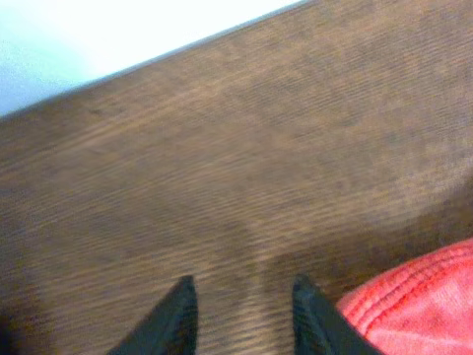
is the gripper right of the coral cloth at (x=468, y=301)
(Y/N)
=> N
